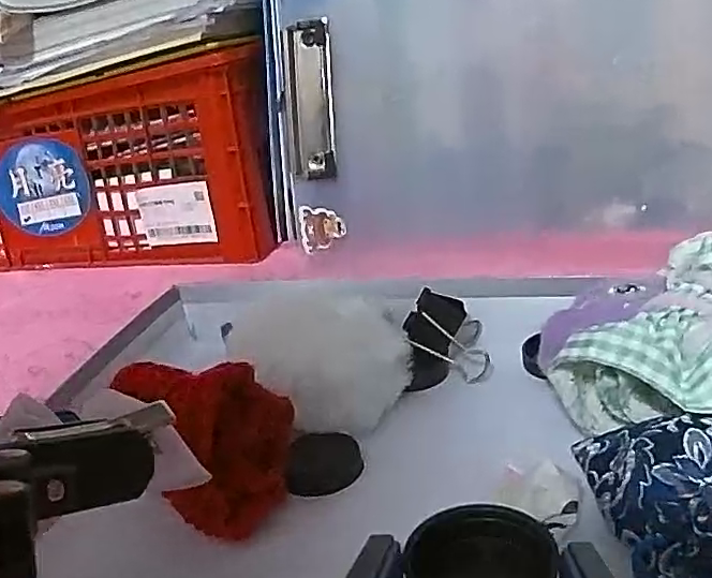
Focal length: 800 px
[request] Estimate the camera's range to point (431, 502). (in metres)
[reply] 0.268 m
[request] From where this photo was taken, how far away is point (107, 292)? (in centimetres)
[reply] 52.8 cm
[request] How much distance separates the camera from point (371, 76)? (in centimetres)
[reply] 47.3 cm
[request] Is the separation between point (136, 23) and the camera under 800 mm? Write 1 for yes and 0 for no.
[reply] 1
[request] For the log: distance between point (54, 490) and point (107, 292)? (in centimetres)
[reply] 37.0 cm
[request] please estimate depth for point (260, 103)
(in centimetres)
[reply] 52.9 cm
